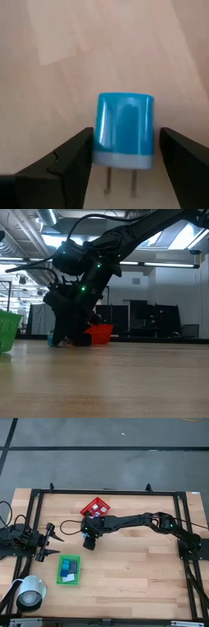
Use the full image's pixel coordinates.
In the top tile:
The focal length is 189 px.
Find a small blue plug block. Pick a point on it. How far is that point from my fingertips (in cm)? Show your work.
Where the fingertips would meet: at (130, 135), depth ≈ 10.9 cm
Small blue plug block: at (124, 124), depth ≈ 9.0 cm
Forward = object depth − fingertip depth = 9.0 − 10.9 = -1.9 cm
Right of the fingertips ≈ -0.5 cm
Down from the fingertips ≈ -0.8 cm
Distance = √(forward² + right² + down²) = √((-1.9)² + (-0.5)² + (-0.8)²) = 2.1 cm
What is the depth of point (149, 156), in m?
0.089
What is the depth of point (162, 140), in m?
0.101
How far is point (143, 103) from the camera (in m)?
0.093
